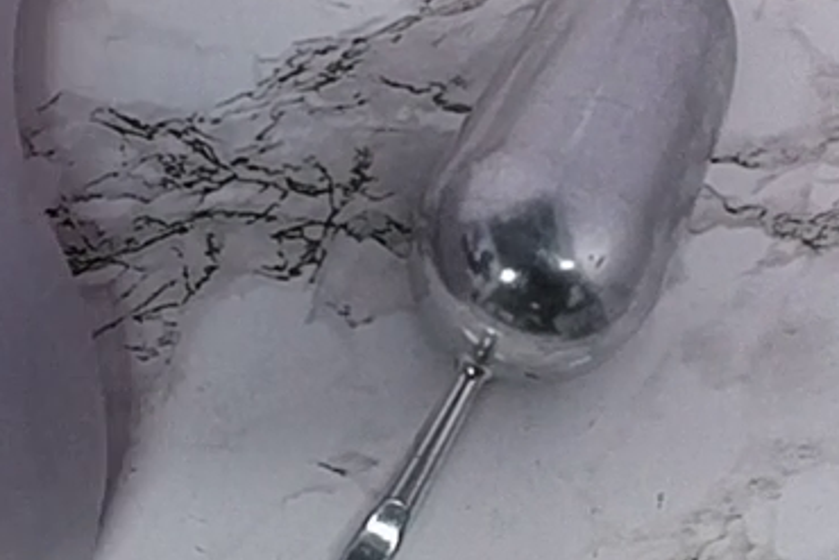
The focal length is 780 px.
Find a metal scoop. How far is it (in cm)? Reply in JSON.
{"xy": [577, 155], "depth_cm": 14.6}
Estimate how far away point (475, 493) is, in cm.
17.5
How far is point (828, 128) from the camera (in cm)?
17.2
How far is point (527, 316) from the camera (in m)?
0.150
